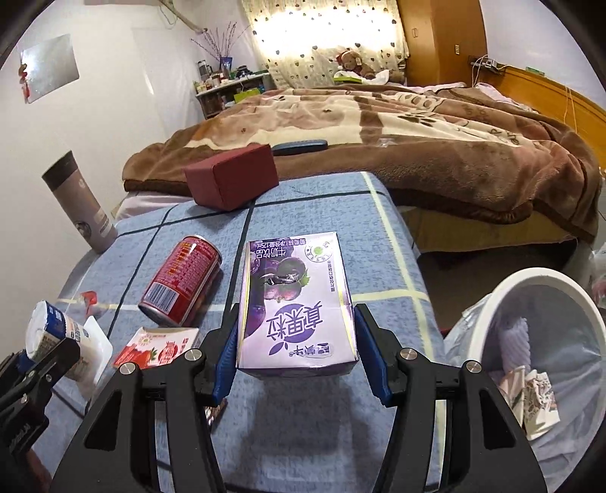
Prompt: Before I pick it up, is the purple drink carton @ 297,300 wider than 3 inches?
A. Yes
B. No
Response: B

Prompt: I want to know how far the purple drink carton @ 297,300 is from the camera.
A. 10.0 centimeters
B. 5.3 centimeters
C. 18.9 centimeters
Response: A

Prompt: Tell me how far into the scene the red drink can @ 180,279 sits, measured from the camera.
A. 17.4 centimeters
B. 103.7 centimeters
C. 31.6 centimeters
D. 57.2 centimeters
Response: A

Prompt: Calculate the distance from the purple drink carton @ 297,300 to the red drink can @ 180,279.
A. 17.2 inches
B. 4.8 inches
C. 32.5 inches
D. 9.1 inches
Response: B

